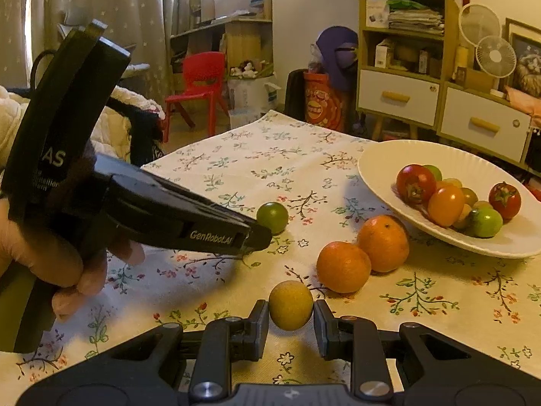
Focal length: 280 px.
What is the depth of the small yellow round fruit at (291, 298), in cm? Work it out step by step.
True span ≈ 2.6 cm
Edge pixels: (291, 280), (291, 331)
Apparent span = 331 - 280 = 51 px
Distance = focal length * true span / apparent span = 280 * 2.6 / 51 = 14.3 cm
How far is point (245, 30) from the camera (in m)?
1.45
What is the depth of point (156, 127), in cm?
53.2
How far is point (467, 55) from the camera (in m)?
0.84
